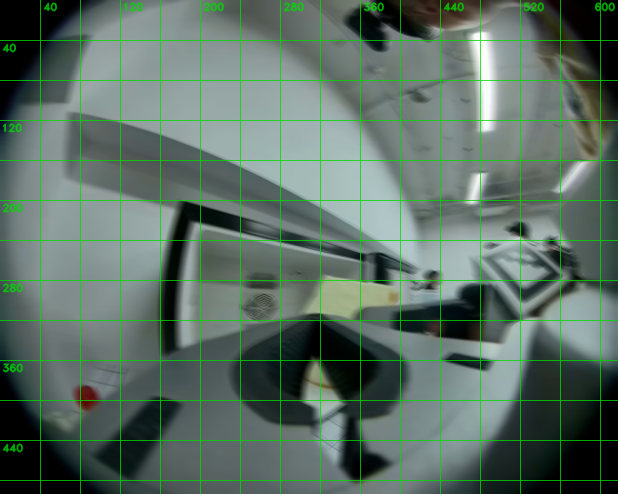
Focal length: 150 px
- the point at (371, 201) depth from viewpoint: 109.7 cm.
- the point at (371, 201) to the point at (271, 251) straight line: 108.2 cm.
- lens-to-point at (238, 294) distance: 35.5 cm.
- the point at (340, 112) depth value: 95.1 cm.
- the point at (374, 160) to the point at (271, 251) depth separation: 108.2 cm.
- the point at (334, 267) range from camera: 38.7 cm.
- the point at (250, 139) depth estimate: 41.6 cm.
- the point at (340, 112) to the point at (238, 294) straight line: 145.5 cm.
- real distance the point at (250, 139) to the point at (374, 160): 137.0 cm.
